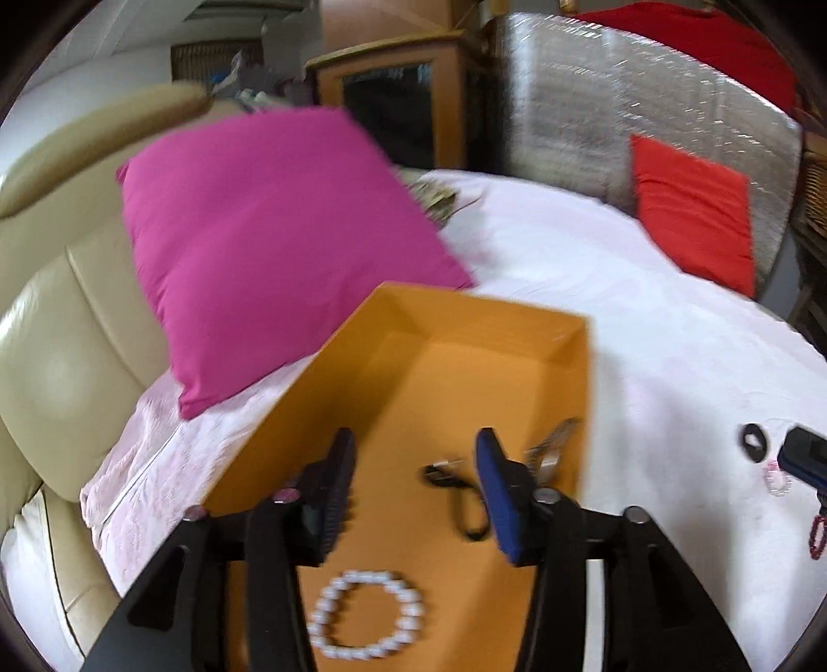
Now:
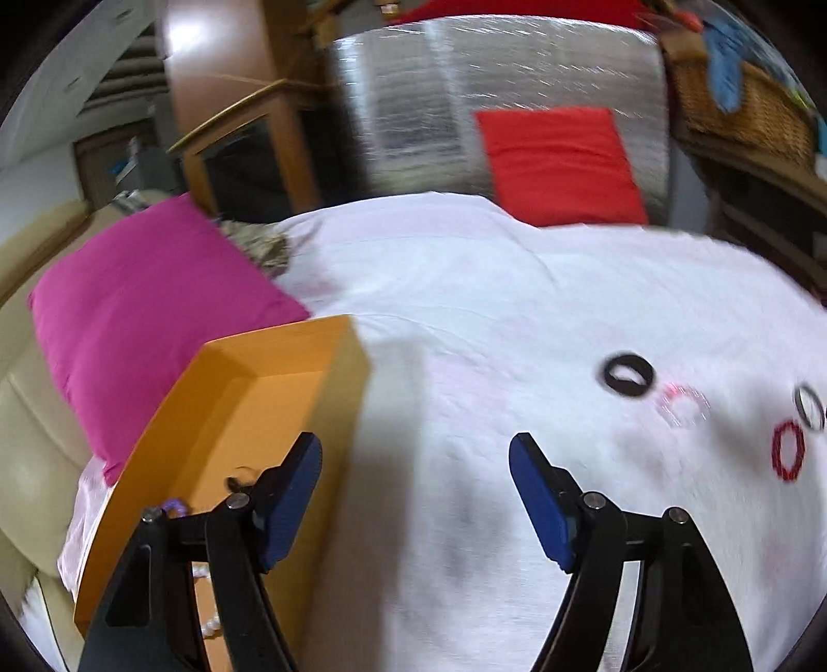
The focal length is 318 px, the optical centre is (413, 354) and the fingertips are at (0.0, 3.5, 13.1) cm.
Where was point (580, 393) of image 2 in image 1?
[725, 446]
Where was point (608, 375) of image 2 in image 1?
[743, 438]
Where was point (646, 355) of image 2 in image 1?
[765, 431]
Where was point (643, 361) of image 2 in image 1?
[763, 435]
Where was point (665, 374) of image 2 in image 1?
[772, 449]
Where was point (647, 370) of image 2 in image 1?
[764, 443]
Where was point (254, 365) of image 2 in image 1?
[432, 325]
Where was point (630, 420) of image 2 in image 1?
[749, 478]
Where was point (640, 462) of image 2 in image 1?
[749, 513]
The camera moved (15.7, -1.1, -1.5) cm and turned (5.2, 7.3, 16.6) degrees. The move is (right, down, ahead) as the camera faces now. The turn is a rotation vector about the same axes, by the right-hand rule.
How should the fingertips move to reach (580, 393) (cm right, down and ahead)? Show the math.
In image 1: (725, 446)
Lens distortion: too large to triangulate
Estimated depth ≈ 23.0 cm
Right of the camera ≈ 13.5 cm
Down from the camera ≈ 3.1 cm
From the fingertips = (right, down, depth) - fingertips = (13.5, 3.1, 23.0) - (0.0, 3.5, 13.1) = (13.5, -0.4, 9.9) cm
Would the fingertips close on that exact spot? no
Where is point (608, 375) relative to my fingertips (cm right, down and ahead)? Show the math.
In image 1: (743, 438)
Lens distortion: too large to triangulate
Estimated depth ≈ 22.6 cm
Right of the camera ≈ 16.1 cm
Down from the camera ≈ 1.7 cm
From the fingertips = (right, down, depth) - fingertips = (16.1, 1.7, 22.6) - (0.0, 3.5, 13.1) = (16.1, -1.8, 9.5) cm
Would the fingertips close on that exact spot? no
